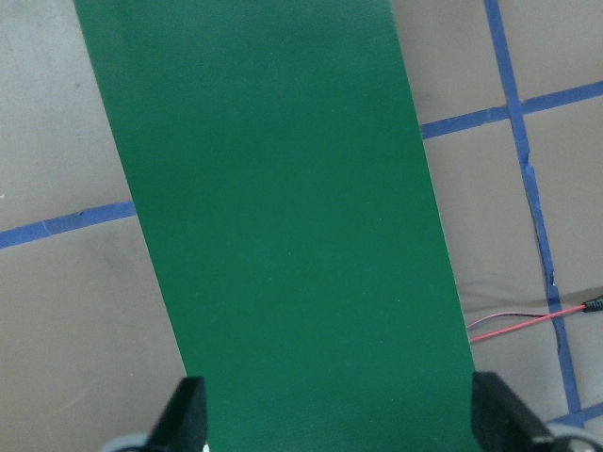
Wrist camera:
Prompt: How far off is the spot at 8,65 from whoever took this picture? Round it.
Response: Around 27 cm.

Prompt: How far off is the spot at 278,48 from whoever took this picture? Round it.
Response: Around 21 cm.

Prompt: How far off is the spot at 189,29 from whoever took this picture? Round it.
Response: Around 21 cm.

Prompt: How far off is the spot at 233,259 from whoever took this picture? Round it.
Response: Around 22 cm.

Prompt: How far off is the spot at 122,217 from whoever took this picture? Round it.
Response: Around 28 cm.

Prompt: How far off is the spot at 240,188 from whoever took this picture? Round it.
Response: Around 22 cm.

